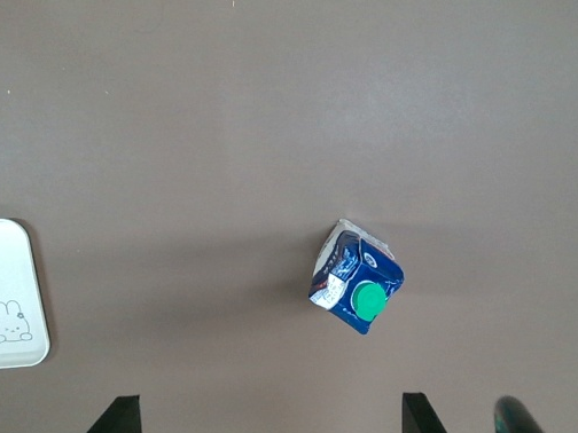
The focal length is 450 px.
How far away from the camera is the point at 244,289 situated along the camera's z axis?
62.7 centimetres

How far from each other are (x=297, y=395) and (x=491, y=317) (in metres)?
0.30

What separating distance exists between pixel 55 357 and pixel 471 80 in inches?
27.84

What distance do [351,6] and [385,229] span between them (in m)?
0.29

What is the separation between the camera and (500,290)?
601 millimetres

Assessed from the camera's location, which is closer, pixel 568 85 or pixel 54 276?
pixel 568 85

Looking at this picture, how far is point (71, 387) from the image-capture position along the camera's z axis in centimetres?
66.2

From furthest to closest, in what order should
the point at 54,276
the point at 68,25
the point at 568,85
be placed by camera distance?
the point at 54,276 → the point at 68,25 → the point at 568,85

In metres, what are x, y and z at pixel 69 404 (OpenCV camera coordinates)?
(-0.335, 0.288, 0.666)

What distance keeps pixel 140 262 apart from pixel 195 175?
0.15 meters

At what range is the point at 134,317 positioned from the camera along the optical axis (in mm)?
642

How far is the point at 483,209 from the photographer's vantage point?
1.939 ft

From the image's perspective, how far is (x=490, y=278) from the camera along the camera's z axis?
0.60m

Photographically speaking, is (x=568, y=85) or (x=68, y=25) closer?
(x=568, y=85)

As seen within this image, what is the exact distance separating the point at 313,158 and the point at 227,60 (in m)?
0.17

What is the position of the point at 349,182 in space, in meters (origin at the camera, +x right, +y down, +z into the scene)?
(0.081, -0.045, 0.600)

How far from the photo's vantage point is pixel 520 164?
0.58m

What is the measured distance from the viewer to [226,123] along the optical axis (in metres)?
0.60

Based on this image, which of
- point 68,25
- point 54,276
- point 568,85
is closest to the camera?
point 568,85

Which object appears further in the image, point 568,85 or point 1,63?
point 1,63

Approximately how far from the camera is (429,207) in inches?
23.47

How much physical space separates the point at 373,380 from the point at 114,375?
0.39 meters

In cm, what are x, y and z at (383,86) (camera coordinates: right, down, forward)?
(12.3, -16.9, 58.3)
